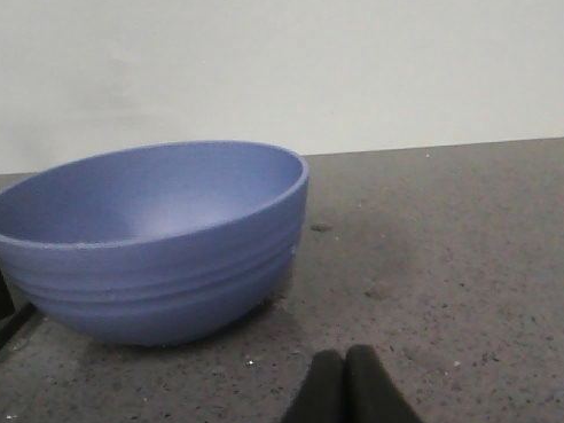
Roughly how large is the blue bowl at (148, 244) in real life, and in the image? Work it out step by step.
Real size: about 12.2 cm
Edge pixels: (3, 266), (300, 226)
Size in pixels = sqrt((300 - 3)^2 + (266 - 226)^2) = 300 px
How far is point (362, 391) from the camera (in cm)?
9.4
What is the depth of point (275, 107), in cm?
56.3
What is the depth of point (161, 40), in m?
0.529
